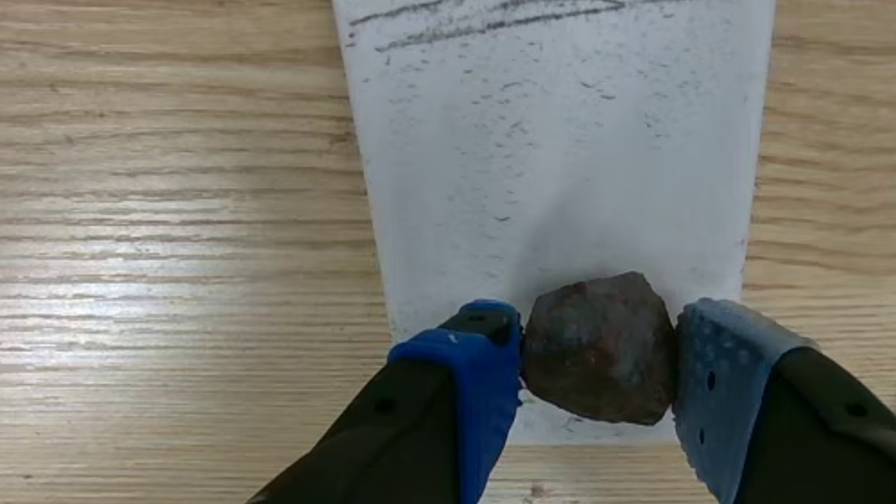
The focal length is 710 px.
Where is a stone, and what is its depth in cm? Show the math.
Pixel: (597, 334)
Edges: (524, 347), (676, 347)
Apparent size = 676 - 524 = 152 px
True size ~ 2.9 cm
Depth = focal length * true size / apparent size = 710 * 2.9 / 152 = 13.5 cm
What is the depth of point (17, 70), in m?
0.115
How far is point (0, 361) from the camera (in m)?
0.145
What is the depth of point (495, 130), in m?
0.105
